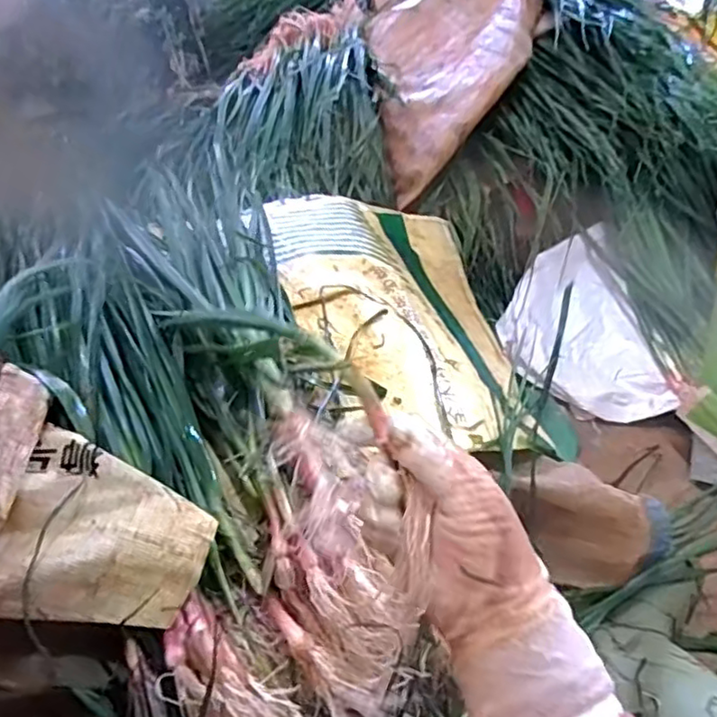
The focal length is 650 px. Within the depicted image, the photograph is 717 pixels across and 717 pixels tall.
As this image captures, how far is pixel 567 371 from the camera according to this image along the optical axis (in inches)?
35.61

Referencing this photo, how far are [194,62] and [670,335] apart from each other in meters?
1.088

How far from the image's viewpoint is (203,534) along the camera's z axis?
0.457 metres

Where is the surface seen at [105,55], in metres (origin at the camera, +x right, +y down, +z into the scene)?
(-0.501, -0.602, 1.311)

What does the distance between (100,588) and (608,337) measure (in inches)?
29.34

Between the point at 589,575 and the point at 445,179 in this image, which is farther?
the point at 445,179

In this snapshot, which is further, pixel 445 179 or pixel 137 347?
pixel 445 179

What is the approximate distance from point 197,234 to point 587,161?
0.561m

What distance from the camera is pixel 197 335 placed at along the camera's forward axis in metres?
0.585

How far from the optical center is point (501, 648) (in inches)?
11.06

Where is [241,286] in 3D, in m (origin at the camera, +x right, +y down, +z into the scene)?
(-0.112, -0.069, 0.626)

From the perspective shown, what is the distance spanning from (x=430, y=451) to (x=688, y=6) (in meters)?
1.429

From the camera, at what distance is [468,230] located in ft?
3.105

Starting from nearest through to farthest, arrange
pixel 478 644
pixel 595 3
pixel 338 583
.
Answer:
pixel 478 644
pixel 338 583
pixel 595 3

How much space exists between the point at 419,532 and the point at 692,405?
65.7cm

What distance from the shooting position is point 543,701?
0.267m

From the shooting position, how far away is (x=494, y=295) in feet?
3.295

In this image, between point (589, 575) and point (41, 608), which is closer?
point (41, 608)

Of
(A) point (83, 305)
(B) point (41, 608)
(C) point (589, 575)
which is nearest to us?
(B) point (41, 608)

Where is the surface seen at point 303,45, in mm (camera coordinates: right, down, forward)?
(-94, -540, 1128)

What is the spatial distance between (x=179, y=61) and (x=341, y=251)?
2.740 ft

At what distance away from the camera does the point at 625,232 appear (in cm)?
93.0

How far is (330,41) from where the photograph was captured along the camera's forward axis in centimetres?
113.2
